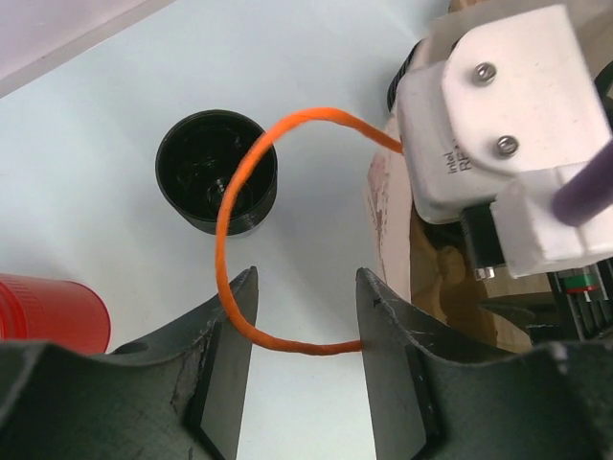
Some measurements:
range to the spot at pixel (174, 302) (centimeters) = 38.9
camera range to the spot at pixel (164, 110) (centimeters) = 42.9
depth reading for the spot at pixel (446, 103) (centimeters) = 9.3
